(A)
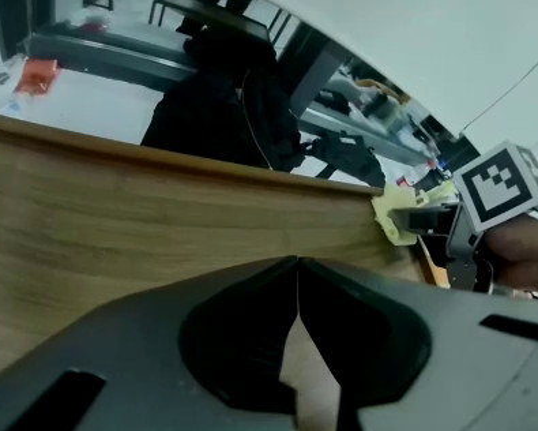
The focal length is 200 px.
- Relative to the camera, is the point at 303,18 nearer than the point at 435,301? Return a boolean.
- false
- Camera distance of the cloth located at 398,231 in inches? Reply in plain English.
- The depth of the cloth located at 398,231 is 10.2 in.
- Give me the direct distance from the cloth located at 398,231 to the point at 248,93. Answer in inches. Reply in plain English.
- distance from the cloth located at 398,231 to the point at 248,93 is roughly 17.9 in
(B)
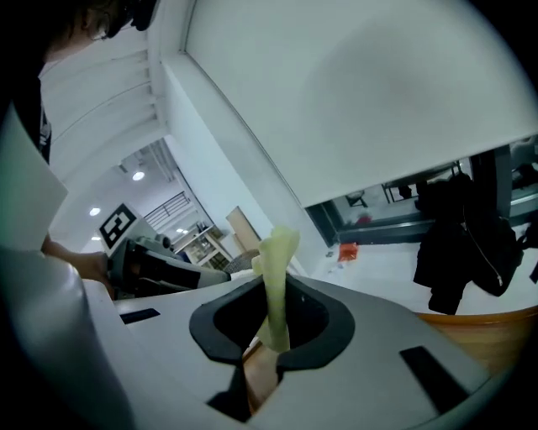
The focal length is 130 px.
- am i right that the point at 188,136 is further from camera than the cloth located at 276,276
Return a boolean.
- true
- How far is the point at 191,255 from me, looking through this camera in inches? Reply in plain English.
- Relative to the camera, the point at 191,255 sits at a depth of 58.9 in.
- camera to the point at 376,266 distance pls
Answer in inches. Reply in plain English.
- From the viewpoint of this photo, the point at 376,266 is 18.7 in away.
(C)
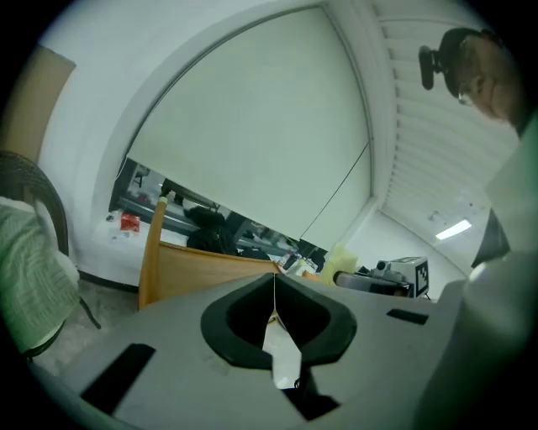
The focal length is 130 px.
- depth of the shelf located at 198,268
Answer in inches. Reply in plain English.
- Relative to the camera, the shelf located at 198,268 sits at a depth of 14.8 in.
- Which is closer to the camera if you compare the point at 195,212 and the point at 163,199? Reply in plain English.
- From the camera's viewpoint, the closer of the point at 195,212 and the point at 163,199 is the point at 163,199.
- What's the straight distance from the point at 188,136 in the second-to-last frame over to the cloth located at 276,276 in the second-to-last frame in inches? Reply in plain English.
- The point at 188,136 in the second-to-last frame and the cloth located at 276,276 in the second-to-last frame are 51.5 in apart.
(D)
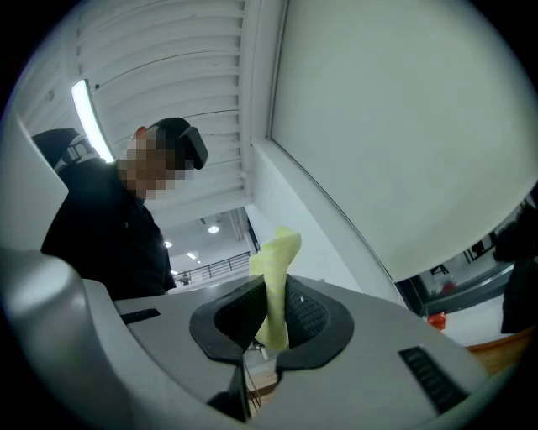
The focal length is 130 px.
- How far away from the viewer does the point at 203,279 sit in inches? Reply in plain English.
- In camera coordinates, the point at 203,279 has a depth of 237.1 in.
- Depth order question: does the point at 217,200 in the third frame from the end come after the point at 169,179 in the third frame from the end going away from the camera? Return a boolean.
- false
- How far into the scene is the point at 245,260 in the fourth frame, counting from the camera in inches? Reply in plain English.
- The point at 245,260 in the fourth frame appears at a camera distance of 270.9 in.
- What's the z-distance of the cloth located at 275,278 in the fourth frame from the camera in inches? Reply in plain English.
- The cloth located at 275,278 in the fourth frame lies at roughly 3.7 in from the camera.
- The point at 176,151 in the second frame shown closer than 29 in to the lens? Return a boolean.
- false
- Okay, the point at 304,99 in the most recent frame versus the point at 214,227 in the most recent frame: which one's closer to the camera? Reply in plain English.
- Between the point at 304,99 in the most recent frame and the point at 214,227 in the most recent frame, the lens is nearest to the point at 304,99 in the most recent frame.
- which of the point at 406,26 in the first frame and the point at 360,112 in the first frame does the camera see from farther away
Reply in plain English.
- Of the point at 406,26 in the first frame and the point at 360,112 in the first frame, the camera is farther from the point at 360,112 in the first frame.
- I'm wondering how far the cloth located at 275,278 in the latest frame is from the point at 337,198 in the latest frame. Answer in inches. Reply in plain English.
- The straight-line distance between the point at 337,198 in the latest frame and the cloth located at 275,278 in the latest frame is 33.6 in.
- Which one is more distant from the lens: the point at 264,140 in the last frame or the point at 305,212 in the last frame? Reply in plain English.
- Of the point at 264,140 in the last frame and the point at 305,212 in the last frame, the one with the larger depth is the point at 264,140 in the last frame.
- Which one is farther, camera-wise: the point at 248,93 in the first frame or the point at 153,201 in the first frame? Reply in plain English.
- Between the point at 248,93 in the first frame and the point at 153,201 in the first frame, the one lying at greater depth is the point at 248,93 in the first frame.
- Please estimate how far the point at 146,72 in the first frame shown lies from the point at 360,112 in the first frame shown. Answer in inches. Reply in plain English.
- A string stretched from the point at 146,72 in the first frame shown to the point at 360,112 in the first frame shown would measure 45.5 in.
